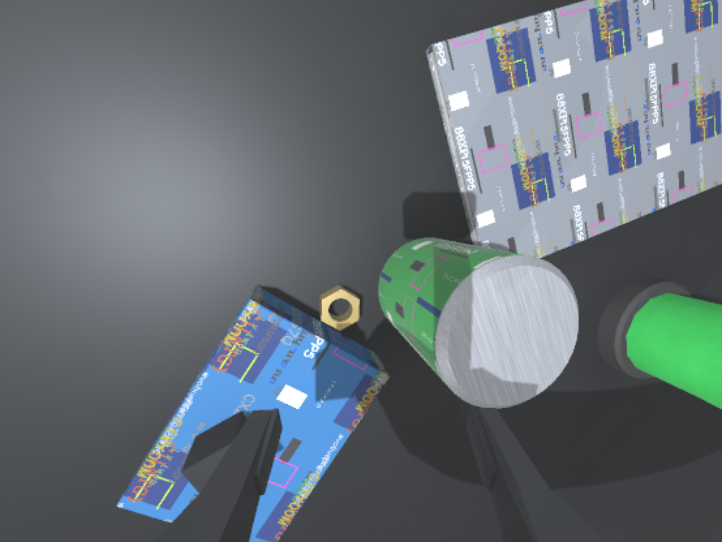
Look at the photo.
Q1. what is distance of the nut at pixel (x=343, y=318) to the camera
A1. Its depth is about 23.6 centimetres.

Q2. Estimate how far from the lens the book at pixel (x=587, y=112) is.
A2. 24.5 centimetres, roughly.

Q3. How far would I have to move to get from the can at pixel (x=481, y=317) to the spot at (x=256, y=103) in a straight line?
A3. I get 18.1 centimetres.

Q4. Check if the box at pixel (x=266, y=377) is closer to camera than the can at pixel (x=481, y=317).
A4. nope

